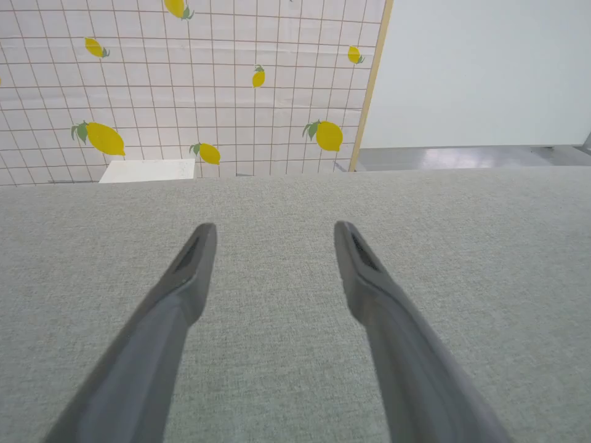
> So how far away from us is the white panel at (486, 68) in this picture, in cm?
103.3
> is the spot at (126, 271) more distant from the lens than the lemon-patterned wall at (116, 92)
no
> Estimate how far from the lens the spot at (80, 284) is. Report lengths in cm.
17.7
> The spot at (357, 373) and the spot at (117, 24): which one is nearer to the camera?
spot at (357, 373)
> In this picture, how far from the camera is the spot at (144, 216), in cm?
24.1
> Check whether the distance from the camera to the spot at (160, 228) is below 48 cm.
yes
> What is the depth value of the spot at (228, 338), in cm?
16.1
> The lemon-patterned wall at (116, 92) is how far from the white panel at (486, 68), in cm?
113.9
